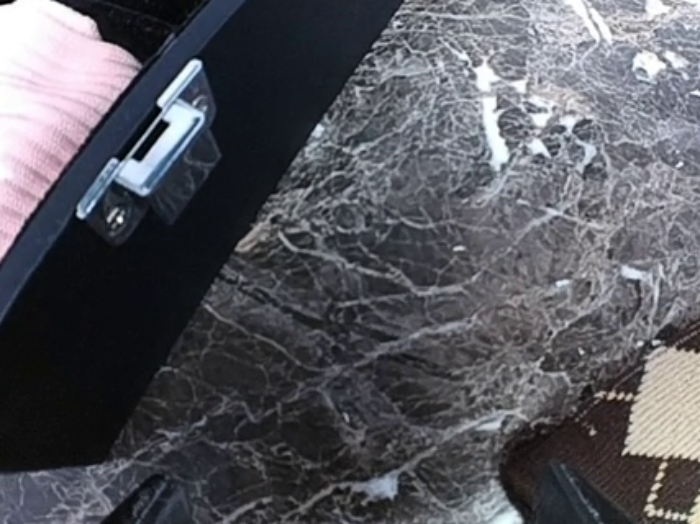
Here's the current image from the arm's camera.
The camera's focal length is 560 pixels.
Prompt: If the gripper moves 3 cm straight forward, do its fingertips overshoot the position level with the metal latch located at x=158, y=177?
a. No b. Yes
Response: b.

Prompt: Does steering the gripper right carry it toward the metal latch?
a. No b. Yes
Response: a.

